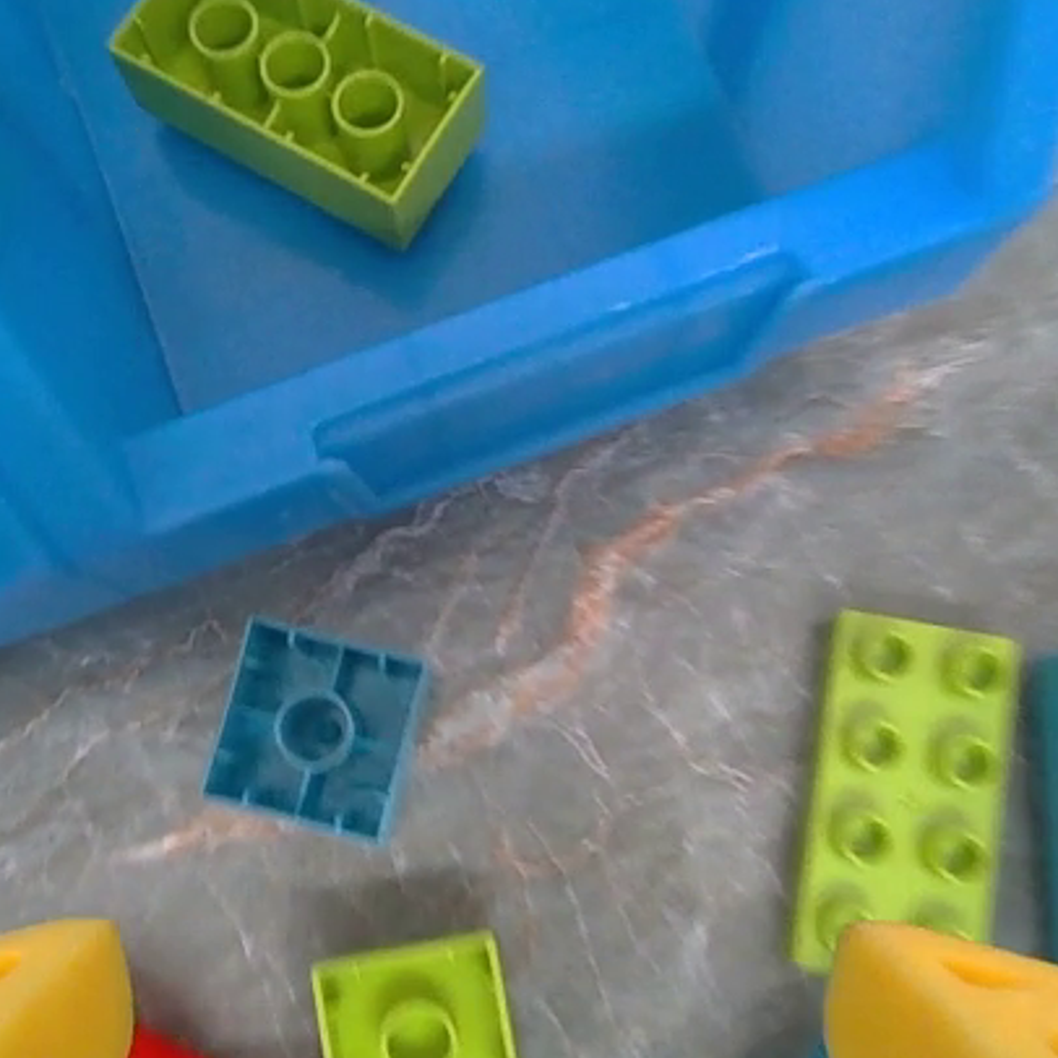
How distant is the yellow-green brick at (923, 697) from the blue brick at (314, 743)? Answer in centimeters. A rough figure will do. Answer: 11 centimeters
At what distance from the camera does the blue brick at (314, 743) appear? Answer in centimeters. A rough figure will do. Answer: 17 centimeters
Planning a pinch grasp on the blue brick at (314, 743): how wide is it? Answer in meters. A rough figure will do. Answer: 0.03 meters
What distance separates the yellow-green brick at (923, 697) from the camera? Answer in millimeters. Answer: 181 millimeters
